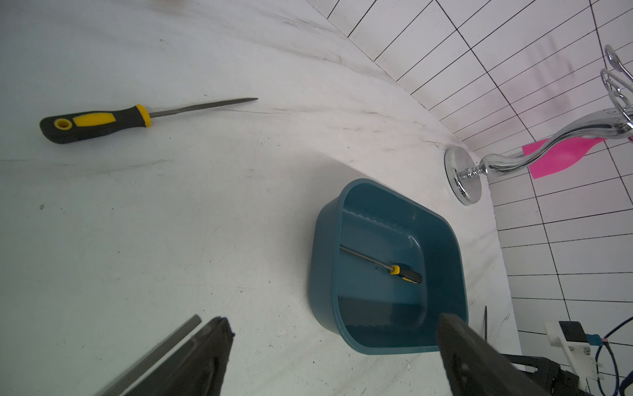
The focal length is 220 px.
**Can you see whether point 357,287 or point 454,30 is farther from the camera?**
point 454,30

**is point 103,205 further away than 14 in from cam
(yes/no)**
no

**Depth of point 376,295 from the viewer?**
12.0 in

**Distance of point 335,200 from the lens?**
9.5 in

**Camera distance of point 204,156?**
8.5 in

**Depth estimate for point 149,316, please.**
6.5 in

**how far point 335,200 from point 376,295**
5.9 in

